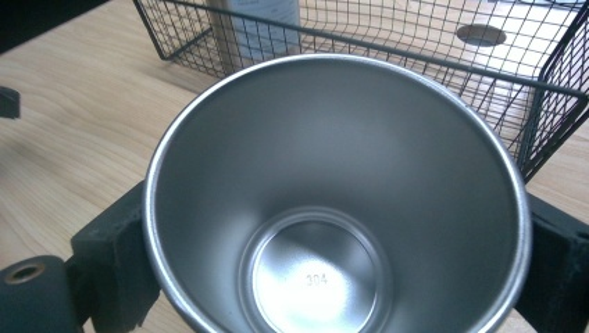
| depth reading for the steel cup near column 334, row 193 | 11 centimetres |
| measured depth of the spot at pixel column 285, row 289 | 10 centimetres |
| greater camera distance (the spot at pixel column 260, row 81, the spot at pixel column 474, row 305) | the spot at pixel column 260, row 81 |
